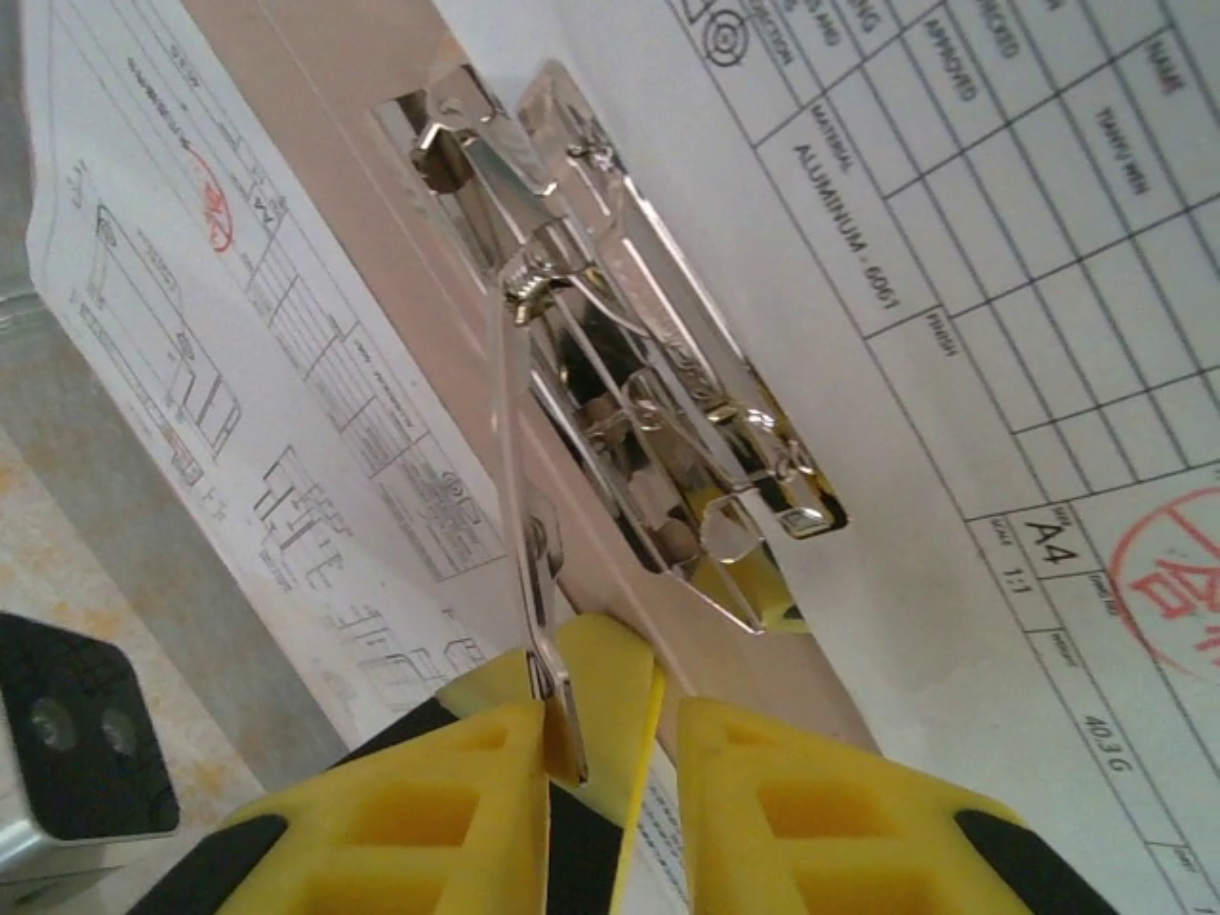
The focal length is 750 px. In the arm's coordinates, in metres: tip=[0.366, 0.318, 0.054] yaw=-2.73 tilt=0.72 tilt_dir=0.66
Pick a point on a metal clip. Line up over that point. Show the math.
Metal clip: at (650, 420)
Where the gripper would land: (758, 589)
Offset right in the image ~ -0.021 m
Offset up in the image ~ 0.022 m
Image right, in the arm's axes = (cos(yaw), sin(yaw)) = (cos(-2.73), sin(-2.73)) = (-0.916, -0.400)
Image up, in the arm's axes = (-sin(yaw), cos(yaw)) = (0.400, -0.916)
Move = offset right * image right + offset up * image up = -0.021 * (-0.916, -0.400) + 0.022 * (0.400, -0.916) = (0.028, -0.012) m
Goal = tip + move = (0.366, 0.318) + (0.028, -0.012) = (0.394, 0.306) m
Length of the move = sqrt(0.028**2 + (-0.012)**2) = 0.030 m
Already lined up (within 0.02 m)? 0.030 >= 0.02, so no
